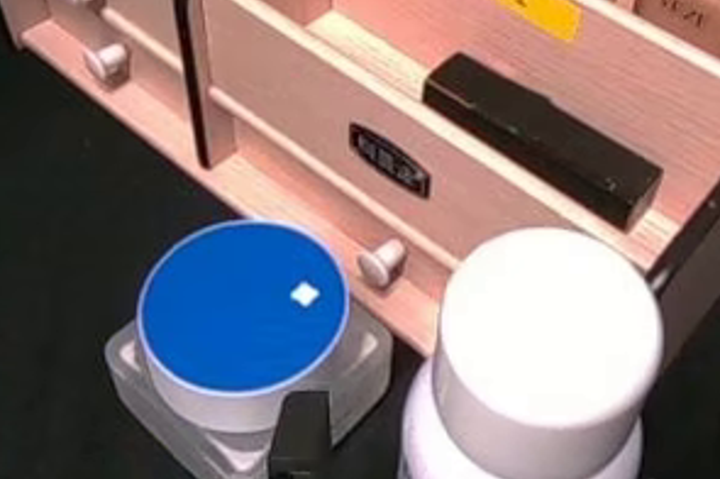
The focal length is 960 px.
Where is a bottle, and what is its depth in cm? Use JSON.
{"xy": [521, 448], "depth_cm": 14.4}
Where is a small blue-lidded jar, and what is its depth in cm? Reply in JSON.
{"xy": [245, 306], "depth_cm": 24.8}
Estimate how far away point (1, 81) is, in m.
0.37
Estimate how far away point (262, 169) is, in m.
0.34
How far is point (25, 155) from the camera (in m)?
0.34
